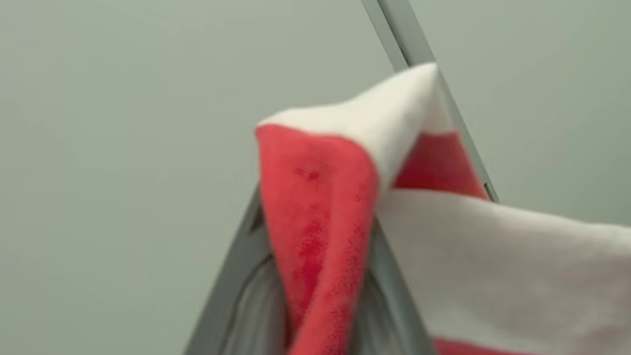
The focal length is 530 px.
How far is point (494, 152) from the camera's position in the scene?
768 millimetres

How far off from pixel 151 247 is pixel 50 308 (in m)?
0.098

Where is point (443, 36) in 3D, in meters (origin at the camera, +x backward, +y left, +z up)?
(-0.736, -0.186, 0.204)

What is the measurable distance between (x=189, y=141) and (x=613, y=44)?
2.816 feet

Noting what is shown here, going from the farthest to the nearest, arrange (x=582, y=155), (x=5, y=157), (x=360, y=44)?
1. (x=582, y=155)
2. (x=360, y=44)
3. (x=5, y=157)

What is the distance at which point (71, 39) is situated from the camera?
46.2 centimetres

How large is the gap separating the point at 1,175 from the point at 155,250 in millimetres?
150

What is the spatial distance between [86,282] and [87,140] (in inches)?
5.00

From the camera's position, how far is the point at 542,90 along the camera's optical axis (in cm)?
84.6

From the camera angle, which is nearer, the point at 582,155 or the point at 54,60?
the point at 54,60

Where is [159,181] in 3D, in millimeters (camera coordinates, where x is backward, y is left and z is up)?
(-501, 150, -3)

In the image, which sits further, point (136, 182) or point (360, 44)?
point (360, 44)

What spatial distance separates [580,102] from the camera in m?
0.897

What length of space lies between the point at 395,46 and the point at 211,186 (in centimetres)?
32.5

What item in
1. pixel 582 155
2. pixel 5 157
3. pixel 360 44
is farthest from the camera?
pixel 582 155

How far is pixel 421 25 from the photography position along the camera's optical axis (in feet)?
2.355

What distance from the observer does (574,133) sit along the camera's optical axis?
87.7 cm

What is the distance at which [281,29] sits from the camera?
59.2cm

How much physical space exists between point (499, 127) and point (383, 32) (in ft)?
0.793

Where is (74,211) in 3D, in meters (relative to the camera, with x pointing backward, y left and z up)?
(-0.456, 0.213, -0.029)

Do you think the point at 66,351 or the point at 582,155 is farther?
the point at 582,155

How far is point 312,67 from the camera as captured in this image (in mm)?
610

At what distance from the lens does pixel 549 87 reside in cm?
85.7
